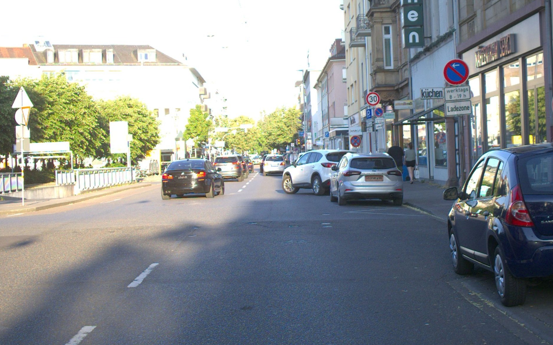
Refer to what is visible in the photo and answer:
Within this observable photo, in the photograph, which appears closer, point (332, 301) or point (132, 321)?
point (132, 321)

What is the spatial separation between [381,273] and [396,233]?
5700 mm

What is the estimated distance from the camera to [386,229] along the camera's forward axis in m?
19.2

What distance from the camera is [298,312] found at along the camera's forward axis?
9656 millimetres

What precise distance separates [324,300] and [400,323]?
5.07 feet

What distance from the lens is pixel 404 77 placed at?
4909 cm

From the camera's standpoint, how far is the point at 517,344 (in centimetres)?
816

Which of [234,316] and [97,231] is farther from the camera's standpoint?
[97,231]

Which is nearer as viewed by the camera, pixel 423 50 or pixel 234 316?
pixel 234 316

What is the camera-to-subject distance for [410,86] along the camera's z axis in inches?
1848

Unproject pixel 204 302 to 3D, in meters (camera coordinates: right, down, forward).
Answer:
(-0.74, 1.32, 10.34)

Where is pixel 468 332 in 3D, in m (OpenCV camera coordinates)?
(1.65, 1.37, 8.70)

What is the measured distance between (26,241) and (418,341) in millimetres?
12336

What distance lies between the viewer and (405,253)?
14768mm

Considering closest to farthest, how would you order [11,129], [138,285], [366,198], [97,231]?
[138,285], [97,231], [366,198], [11,129]

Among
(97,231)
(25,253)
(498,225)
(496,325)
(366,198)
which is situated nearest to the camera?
(496,325)

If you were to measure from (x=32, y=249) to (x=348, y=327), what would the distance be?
9582 millimetres

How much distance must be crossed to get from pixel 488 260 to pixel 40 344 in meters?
4.72

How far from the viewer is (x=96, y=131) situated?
76.5 meters

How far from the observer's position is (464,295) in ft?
36.2

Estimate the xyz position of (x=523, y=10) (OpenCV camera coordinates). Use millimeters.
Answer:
(6252, -4082, 25681)

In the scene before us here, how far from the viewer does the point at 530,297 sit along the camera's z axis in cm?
945

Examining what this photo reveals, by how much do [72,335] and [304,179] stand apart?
30.0 m
